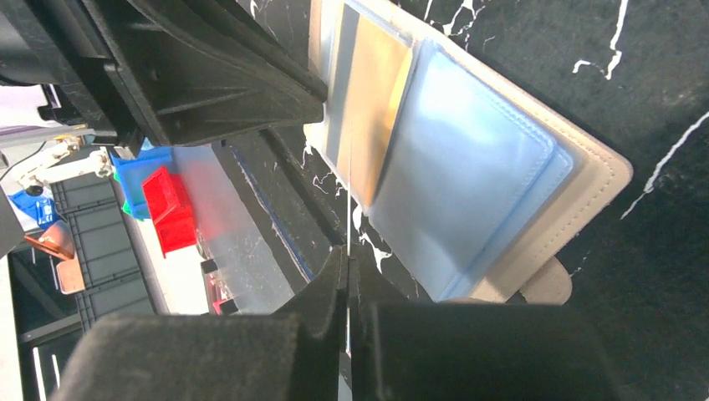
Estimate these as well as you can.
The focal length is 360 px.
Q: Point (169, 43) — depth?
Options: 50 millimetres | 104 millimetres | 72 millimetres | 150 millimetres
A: 150 millimetres
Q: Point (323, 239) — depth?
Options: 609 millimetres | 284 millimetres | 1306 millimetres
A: 284 millimetres
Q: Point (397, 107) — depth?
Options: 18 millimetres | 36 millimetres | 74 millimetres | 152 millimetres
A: 152 millimetres
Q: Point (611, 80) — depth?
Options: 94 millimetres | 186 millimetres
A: 94 millimetres
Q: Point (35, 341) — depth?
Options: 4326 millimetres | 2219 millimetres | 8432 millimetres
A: 2219 millimetres
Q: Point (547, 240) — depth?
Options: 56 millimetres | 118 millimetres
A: 118 millimetres
